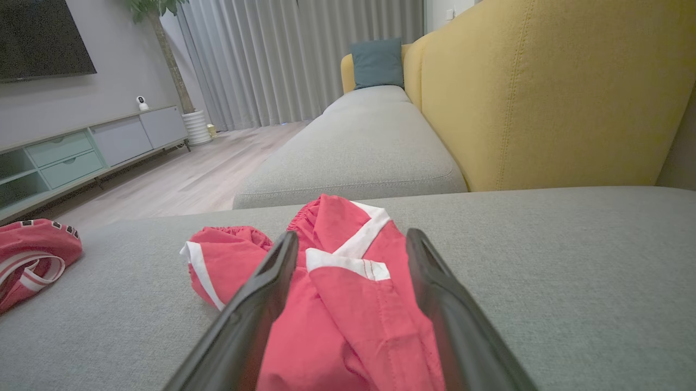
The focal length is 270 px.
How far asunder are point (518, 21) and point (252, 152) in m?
2.42

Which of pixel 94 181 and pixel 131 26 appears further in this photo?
pixel 131 26

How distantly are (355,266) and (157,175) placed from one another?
105.94 inches

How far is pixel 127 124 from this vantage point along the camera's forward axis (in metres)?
2.23

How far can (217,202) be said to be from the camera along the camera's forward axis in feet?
5.00

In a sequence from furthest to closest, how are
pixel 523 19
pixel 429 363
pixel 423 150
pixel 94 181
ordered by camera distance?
1. pixel 94 181
2. pixel 423 150
3. pixel 523 19
4. pixel 429 363

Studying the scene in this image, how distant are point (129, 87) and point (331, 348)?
3582 mm

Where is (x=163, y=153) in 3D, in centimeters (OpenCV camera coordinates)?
(-211.6, -73.0, 304.0)

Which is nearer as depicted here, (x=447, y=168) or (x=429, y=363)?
(x=429, y=363)

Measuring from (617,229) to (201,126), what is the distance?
3.73m

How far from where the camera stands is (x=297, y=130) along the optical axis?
10.382 ft

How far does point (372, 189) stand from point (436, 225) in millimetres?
282

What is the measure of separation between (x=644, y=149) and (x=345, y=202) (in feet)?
1.71

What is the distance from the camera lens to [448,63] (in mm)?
776

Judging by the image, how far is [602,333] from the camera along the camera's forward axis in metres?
0.17

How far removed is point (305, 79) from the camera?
3480 mm

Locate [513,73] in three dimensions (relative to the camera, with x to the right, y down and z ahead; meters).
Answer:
(0.264, -0.231, 0.420)

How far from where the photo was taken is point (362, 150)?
2.230 feet

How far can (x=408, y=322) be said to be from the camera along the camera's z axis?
0.486ft

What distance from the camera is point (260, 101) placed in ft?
12.03

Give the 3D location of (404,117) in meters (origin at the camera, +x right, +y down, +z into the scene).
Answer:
(0.210, -0.374, 1.002)

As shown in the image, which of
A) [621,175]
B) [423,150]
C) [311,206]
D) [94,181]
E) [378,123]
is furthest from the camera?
[94,181]

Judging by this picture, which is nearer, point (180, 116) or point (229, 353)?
point (229, 353)
